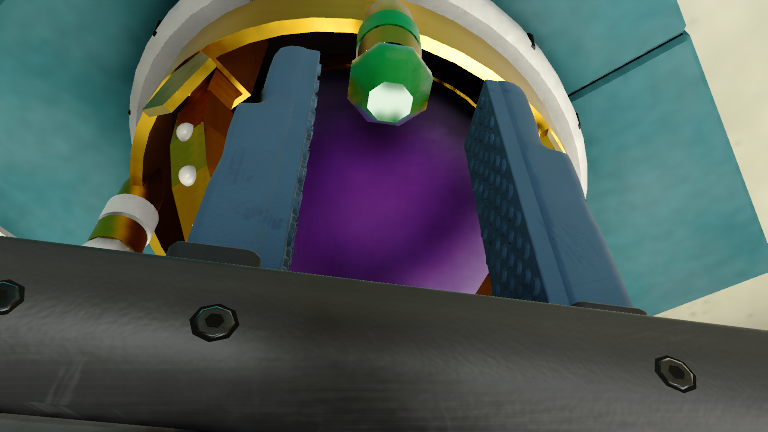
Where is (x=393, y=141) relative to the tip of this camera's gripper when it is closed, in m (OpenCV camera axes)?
(0.000, 0.005, 0.047)

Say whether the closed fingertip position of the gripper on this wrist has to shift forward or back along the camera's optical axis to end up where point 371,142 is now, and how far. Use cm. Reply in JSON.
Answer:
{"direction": "forward", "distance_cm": 4.6}

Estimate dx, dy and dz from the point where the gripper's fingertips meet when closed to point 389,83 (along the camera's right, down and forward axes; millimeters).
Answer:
(-2, -3, -3)

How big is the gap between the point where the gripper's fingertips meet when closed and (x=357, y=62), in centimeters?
1.4

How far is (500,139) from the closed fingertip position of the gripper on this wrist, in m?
0.035

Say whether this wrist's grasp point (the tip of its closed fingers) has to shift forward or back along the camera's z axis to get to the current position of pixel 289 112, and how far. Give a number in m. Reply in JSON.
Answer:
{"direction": "back", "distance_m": 0.034}

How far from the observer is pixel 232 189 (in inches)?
3.75

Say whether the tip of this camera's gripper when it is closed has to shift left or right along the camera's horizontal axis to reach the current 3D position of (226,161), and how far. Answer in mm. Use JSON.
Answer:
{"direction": "left", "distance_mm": 30}

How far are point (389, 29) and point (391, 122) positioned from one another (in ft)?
0.091

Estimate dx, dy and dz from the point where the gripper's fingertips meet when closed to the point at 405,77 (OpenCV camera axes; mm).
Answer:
(2, -5, -2)

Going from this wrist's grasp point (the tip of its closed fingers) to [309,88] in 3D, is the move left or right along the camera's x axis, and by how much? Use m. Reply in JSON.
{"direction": "left", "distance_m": 0.019}

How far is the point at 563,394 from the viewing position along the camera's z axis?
61mm

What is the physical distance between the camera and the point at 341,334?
0.062 m

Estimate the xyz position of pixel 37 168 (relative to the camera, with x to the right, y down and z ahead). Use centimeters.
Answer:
(-15.9, -2.2, 27.2)

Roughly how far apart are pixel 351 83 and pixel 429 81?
0.020m

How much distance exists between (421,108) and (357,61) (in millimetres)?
21

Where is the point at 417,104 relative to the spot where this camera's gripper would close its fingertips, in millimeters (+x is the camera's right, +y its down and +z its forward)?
(6, 0, 4)

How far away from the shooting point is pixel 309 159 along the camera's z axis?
0.196 m

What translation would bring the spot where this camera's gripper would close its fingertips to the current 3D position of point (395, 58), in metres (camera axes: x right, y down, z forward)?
(0.000, -0.010, -0.002)

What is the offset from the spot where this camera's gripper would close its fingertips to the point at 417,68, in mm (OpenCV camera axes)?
(5, -8, 0)
